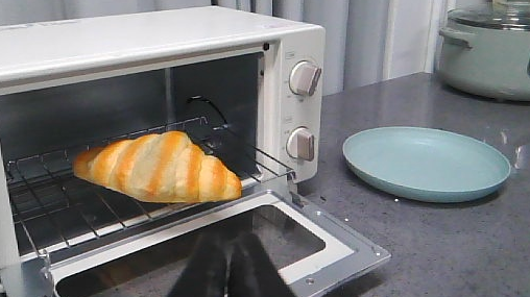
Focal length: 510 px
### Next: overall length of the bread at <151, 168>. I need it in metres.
0.141 m

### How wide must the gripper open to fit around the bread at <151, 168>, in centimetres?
6.1 cm

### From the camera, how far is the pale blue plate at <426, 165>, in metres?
0.674 m

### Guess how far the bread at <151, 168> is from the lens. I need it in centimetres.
43.7 cm

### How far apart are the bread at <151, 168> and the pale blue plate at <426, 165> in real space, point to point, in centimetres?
40.1 cm

